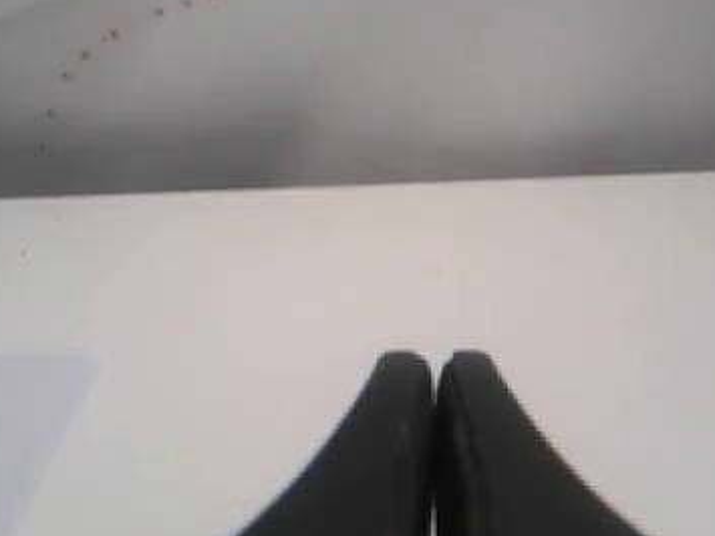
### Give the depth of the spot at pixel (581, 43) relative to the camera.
Around 70 centimeters.

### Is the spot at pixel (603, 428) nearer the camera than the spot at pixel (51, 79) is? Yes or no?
Yes.

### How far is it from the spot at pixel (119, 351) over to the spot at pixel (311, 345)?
Around 10 centimeters.

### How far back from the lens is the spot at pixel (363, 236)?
Around 64 centimeters.

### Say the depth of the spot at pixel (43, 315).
Around 59 centimeters.

